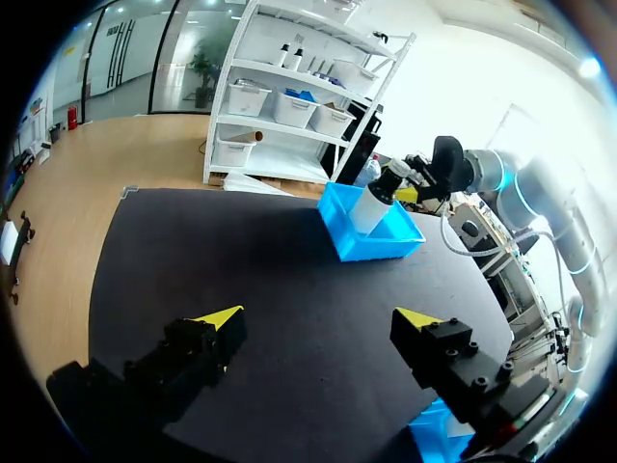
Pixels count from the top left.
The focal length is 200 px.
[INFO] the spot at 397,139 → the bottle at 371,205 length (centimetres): 226
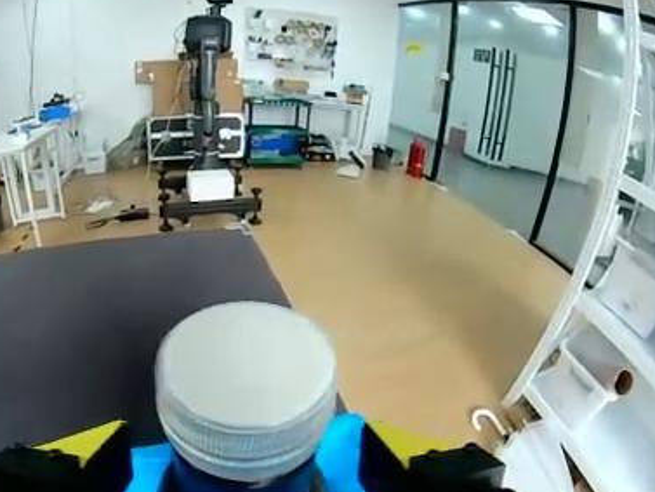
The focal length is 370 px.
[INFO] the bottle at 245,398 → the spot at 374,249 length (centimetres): 237
